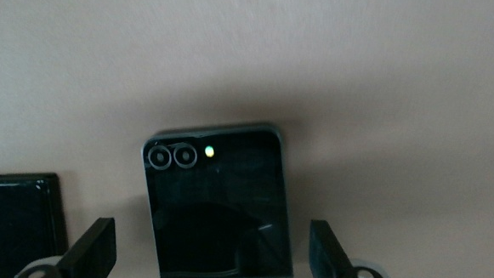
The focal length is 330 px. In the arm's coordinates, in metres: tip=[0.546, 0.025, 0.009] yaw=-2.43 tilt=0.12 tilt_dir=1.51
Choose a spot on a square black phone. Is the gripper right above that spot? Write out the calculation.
Square black phone: pixel (215, 179)
Going straight down, the gripper lands at: (214, 220)
Offset right in the image ~ 0.000 m
Offset up in the image ~ 0.022 m
Image right, in the arm's axes = (cos(yaw), sin(yaw)) = (cos(-2.43), sin(-2.43)) = (-0.757, -0.653)
Image up, in the arm's axes = (-sin(yaw), cos(yaw)) = (0.653, -0.757)
Move = offset right * image right + offset up * image up = 0.000 * (-0.757, -0.653) + 0.022 * (0.653, -0.757) = (0.014, -0.017) m
New position = tip + move = (0.546, 0.025) + (0.014, -0.017) = (0.560, 0.008) m
Length of the move = sqrt(0.014**2 + (-0.017)**2) = 0.022 m
Lined up (within 0.02 m)? 0.022 >= 0.02, so no
